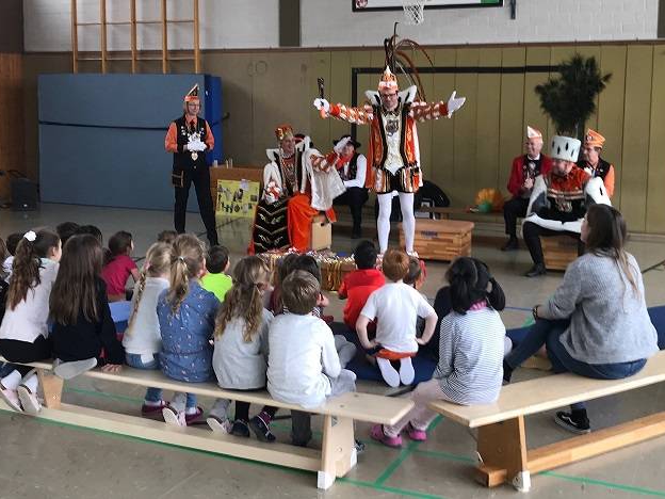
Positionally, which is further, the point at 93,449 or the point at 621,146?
the point at 621,146

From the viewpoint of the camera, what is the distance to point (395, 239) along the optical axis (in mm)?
8921

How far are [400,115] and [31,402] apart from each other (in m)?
4.00

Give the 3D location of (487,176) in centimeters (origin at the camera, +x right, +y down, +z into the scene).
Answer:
(167, -79, 965)

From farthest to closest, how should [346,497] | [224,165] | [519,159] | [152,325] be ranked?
[224,165], [519,159], [152,325], [346,497]

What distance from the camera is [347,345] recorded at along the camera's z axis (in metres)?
4.38

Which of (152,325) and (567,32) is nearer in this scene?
(152,325)

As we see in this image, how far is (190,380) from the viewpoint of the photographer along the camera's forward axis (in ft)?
11.9

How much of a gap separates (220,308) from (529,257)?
490 centimetres

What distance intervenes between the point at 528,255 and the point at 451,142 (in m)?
2.17

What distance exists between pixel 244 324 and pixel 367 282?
1.27 meters

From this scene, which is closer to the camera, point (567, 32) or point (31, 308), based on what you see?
point (31, 308)

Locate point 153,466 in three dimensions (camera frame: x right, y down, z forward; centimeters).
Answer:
(-69, 84, 349)

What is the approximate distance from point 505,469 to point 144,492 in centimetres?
133

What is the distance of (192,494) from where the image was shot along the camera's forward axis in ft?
10.7

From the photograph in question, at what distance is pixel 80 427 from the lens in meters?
3.89

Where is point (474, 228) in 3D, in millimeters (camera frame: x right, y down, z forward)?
(1494, -218, 9420)

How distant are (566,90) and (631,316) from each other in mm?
5373

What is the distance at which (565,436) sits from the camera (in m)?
3.81

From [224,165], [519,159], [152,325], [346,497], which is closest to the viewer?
[346,497]

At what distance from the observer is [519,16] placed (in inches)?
364

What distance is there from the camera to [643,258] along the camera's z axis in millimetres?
7891

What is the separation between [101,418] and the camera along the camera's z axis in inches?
152
